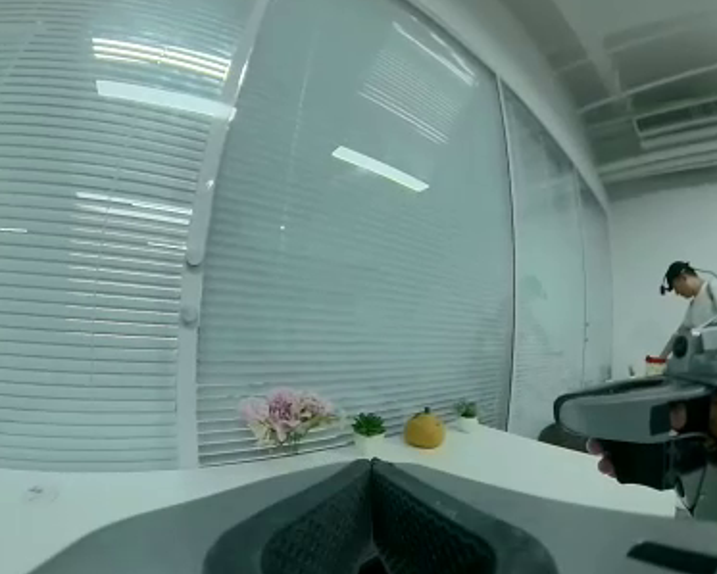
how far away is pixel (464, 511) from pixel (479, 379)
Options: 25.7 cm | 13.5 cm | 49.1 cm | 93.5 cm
93.5 cm
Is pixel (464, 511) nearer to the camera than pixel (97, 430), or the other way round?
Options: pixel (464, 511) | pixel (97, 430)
pixel (464, 511)
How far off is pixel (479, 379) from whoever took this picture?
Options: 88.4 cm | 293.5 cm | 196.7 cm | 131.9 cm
88.4 cm
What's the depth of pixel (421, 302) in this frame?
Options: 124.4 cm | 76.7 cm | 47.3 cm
76.7 cm
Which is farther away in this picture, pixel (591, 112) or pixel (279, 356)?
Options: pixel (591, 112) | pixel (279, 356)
pixel (591, 112)
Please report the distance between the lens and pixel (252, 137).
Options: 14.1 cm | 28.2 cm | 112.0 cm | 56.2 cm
56.2 cm
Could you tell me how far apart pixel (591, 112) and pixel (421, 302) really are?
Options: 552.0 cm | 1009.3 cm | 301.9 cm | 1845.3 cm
301.9 cm
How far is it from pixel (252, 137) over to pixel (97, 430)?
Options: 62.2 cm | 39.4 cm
62.2 cm
